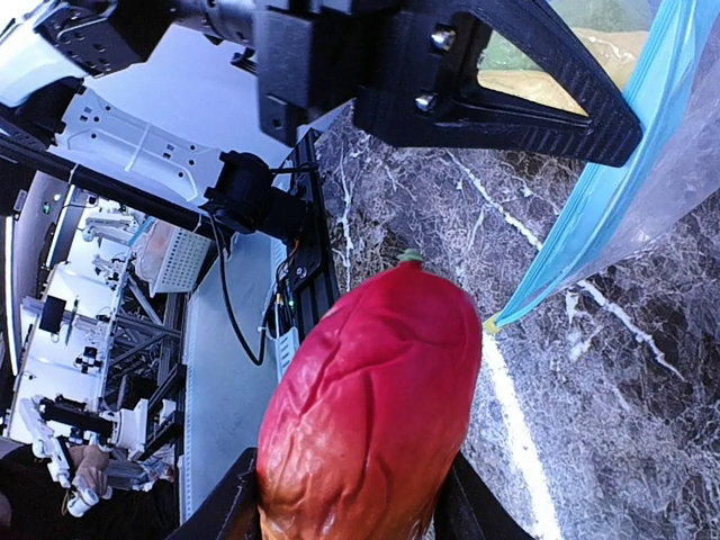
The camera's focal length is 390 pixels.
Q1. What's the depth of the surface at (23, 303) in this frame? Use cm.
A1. Looks like 262.1cm.

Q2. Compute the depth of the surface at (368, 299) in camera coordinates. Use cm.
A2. Its depth is about 8.0cm.

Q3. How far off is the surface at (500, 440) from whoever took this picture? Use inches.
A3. Depth: 8.7in.

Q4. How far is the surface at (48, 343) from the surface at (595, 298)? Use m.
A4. About 3.908m, straight-line.

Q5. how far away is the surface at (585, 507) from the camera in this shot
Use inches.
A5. Its depth is about 6.3in.

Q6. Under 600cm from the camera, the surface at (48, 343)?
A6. yes

